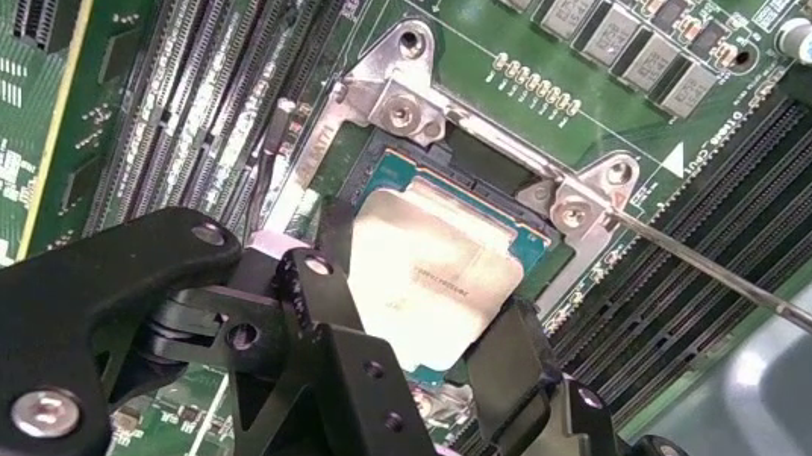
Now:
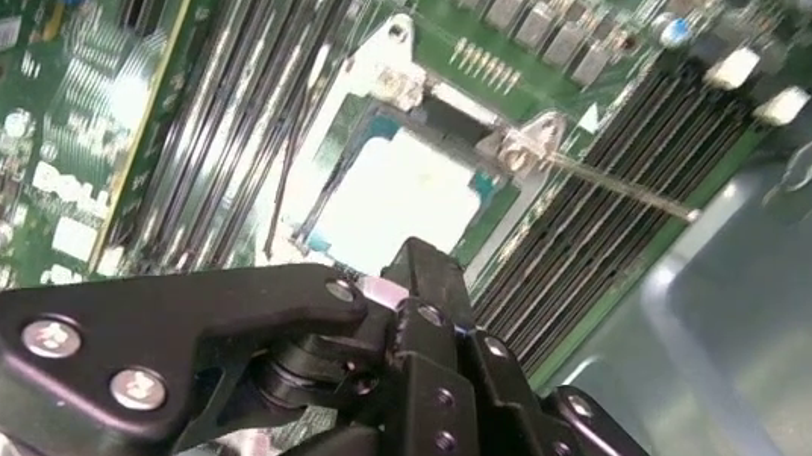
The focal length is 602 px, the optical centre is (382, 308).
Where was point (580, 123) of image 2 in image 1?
[664, 165]
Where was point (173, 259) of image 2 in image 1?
hidden
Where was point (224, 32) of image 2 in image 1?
[170, 39]
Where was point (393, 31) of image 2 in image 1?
[405, 40]
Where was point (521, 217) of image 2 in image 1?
[575, 283]
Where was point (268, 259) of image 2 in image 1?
hidden
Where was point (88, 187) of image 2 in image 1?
[3, 243]
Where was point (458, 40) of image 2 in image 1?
[498, 52]
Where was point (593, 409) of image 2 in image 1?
on the gripper
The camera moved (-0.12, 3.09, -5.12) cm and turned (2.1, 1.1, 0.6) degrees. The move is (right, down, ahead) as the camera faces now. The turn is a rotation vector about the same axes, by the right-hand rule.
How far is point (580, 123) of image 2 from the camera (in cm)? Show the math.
Match in image 1: (664, 165)
Lens distortion: small
With the camera's turn undone = (664, 165) rotated by (-2.1, -1.1, -0.6) degrees = (646, 186)
Disparity in x = 646 − 580 = 66 px
Pixels from centre = 646 − 382 = 264 px
Depth = (focal length × move right − pixels from centre × move ahead) ÷ disparity = (602 × (-0.12) − 264 × (-5.12)) ÷ 66 = (-72.24 − (-1351.68)) ÷ 66 = 1279.44 ÷ 66 = 19.4 cm
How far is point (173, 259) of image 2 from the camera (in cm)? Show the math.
Match in image 1: hidden, so can't triangulate
Estimated depth ≈ 21.5 cm
